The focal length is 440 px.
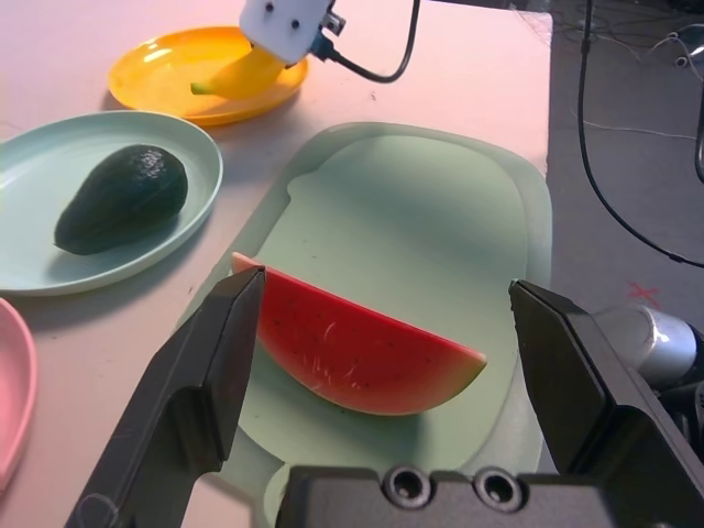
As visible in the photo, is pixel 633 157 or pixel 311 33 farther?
pixel 633 157

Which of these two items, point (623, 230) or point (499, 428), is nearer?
point (499, 428)

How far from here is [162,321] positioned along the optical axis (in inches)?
10.31

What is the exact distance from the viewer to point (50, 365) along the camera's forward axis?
0.798 ft

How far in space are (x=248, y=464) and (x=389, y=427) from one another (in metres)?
0.071

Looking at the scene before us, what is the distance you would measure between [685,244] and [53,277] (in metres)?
1.744

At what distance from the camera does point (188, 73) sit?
0.466 meters

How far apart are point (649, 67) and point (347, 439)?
2.806 m

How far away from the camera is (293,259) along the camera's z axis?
29.7 cm

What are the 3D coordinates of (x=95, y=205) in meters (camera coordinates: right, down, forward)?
(-0.161, -0.039, 0.270)

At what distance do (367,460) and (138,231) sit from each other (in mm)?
204

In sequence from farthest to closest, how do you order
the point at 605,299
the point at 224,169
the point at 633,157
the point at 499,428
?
the point at 633,157
the point at 605,299
the point at 224,169
the point at 499,428

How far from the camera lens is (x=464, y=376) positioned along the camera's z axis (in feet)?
0.580

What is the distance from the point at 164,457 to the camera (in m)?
0.074

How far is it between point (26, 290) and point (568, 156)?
193.4 cm

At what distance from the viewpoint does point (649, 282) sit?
1.340 m

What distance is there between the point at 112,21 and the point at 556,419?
2.268ft

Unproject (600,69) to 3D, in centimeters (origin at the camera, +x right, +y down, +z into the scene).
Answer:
(131.0, -104.1, 227.4)

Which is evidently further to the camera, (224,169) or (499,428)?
(224,169)

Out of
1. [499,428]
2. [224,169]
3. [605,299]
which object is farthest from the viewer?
[605,299]

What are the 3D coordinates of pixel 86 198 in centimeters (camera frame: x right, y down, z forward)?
(-16.7, -4.3, 27.2)

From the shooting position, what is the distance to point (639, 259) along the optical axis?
4.607 feet

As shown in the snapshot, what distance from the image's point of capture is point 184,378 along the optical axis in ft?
0.261
